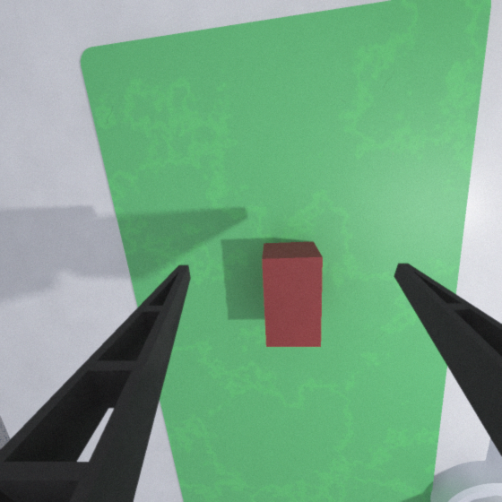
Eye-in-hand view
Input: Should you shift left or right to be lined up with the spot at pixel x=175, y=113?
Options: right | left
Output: left
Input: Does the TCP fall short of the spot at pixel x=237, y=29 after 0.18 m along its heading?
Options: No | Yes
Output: No
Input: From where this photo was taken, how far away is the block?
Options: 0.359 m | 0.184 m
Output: 0.184 m
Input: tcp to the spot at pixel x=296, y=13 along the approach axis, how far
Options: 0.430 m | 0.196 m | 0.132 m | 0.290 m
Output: 0.132 m
